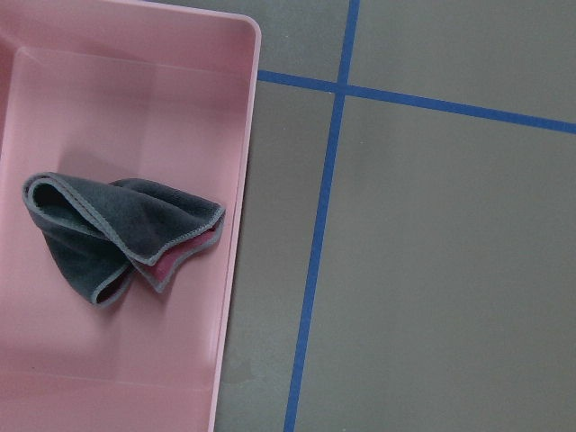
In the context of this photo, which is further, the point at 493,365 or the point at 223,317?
the point at 493,365

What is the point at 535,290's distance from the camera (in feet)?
1.370

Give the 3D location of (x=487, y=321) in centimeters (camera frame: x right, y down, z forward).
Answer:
(19.8, 10.7, 41.4)

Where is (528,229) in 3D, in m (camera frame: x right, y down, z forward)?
(0.241, 0.015, 0.417)

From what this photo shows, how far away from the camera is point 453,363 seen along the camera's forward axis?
16.23 inches

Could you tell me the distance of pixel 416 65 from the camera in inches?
16.22

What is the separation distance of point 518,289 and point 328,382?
0.695 ft

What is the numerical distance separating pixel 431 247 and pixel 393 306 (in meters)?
0.069

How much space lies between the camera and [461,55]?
414 millimetres

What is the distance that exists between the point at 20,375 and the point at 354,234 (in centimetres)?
34.1

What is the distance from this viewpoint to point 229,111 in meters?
0.400

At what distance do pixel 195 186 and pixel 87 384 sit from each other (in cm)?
21.0

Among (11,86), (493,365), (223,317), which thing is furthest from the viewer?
(493,365)

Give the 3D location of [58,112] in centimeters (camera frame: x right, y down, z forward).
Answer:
(-21.6, -9.6, 39.0)

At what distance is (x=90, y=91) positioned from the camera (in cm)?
39.1

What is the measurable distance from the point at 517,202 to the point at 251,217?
26.7 centimetres

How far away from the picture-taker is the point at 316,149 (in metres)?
0.406

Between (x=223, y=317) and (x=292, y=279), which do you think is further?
(x=292, y=279)

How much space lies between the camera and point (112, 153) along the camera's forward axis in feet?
1.289

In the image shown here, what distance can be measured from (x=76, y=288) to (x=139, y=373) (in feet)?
0.331

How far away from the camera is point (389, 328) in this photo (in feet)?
1.342

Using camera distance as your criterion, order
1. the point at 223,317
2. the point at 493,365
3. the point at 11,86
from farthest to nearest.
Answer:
1. the point at 493,365
2. the point at 11,86
3. the point at 223,317
